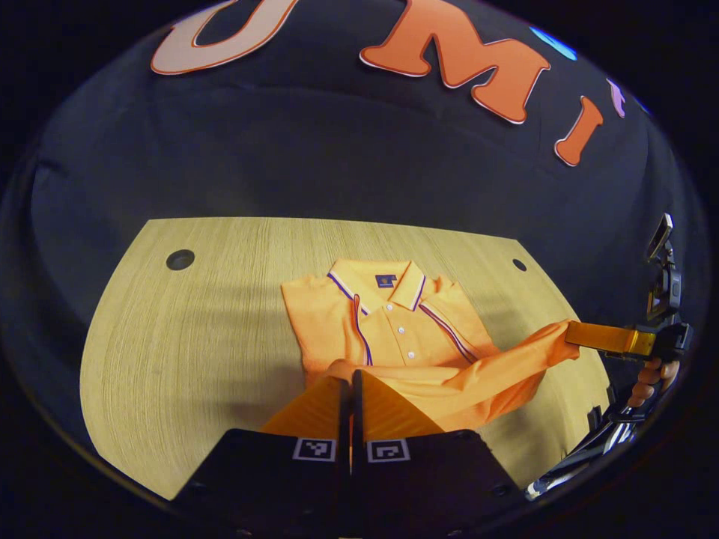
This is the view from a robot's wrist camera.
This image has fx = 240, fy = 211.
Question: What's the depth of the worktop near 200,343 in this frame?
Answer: 227 millimetres

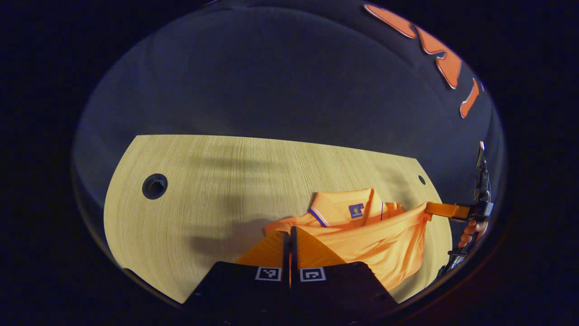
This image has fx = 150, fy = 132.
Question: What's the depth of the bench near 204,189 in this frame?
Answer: 231 millimetres

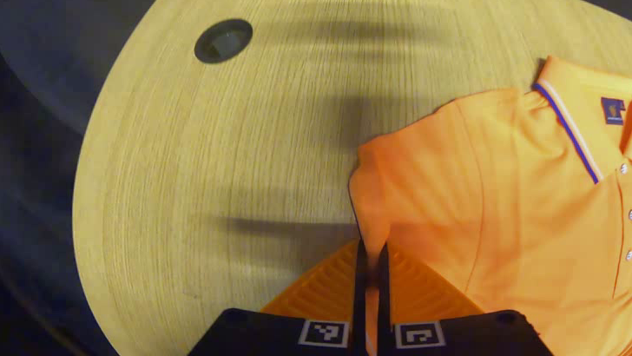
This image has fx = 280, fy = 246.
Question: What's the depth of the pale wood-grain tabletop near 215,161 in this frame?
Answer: 198 millimetres

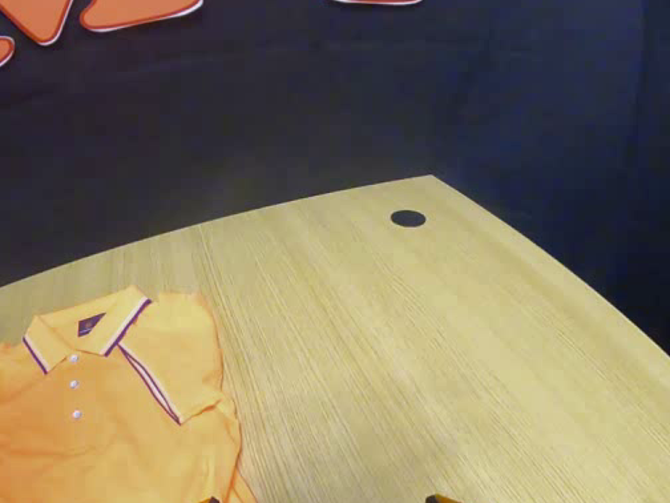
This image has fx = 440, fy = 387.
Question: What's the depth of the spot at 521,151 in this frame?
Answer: 725 millimetres

